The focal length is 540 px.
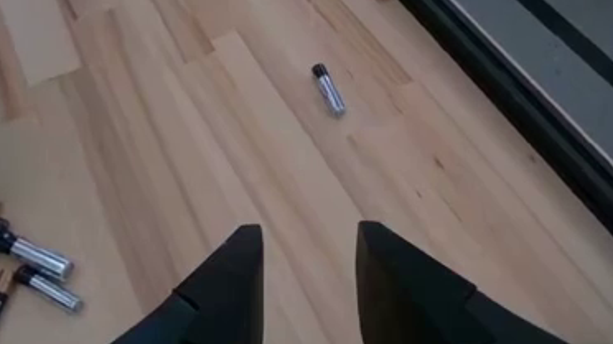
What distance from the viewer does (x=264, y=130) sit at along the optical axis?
14.47 inches

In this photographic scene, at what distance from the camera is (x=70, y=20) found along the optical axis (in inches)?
15.91

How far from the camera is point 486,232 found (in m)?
0.344

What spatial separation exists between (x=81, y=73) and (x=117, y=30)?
4.8 cm

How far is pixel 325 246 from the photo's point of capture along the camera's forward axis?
330 mm

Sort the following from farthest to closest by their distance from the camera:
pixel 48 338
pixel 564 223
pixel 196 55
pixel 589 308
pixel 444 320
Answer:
pixel 196 55
pixel 564 223
pixel 589 308
pixel 48 338
pixel 444 320

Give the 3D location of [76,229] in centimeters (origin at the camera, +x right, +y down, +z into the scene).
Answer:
(-14.3, 3.6, 32.0)

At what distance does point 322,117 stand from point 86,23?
0.665ft

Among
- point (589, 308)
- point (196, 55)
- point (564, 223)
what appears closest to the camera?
point (589, 308)

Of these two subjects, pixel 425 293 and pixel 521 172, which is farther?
pixel 521 172

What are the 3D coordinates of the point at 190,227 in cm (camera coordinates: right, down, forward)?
(-7.2, 3.5, 32.8)

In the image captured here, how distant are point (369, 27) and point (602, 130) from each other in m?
1.238

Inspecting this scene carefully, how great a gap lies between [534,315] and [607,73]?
1.450 meters

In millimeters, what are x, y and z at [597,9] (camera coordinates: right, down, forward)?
(858, -488, 1678)

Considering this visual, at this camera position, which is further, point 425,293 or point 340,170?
point 340,170

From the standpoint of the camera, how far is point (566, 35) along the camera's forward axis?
5.295 feet

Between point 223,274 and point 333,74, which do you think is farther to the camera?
point 333,74

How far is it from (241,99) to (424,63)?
0.140 metres

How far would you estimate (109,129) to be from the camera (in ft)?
1.173

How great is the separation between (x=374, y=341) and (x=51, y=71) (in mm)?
364

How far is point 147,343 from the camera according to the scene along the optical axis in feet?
0.197

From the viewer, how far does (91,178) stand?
338 millimetres

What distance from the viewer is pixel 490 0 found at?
1.670 metres
